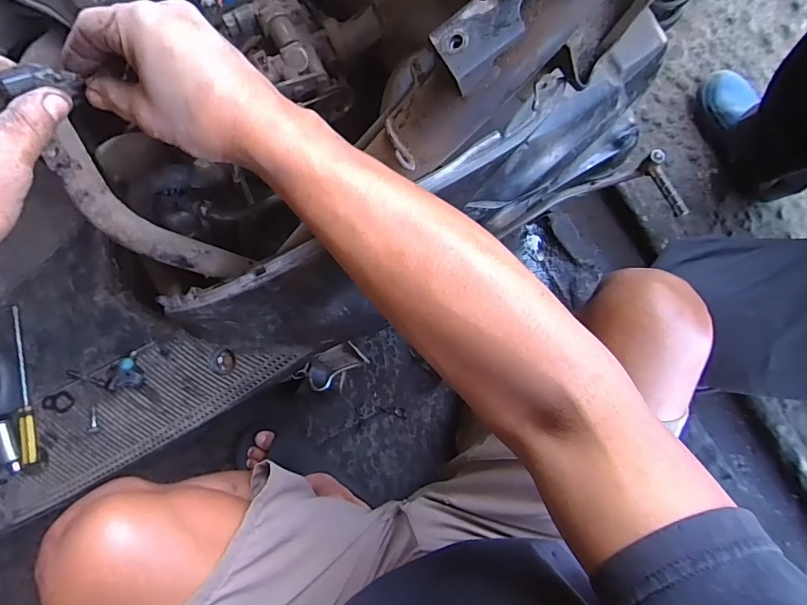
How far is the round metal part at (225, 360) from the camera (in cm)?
50.4
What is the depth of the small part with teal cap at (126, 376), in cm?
50.5
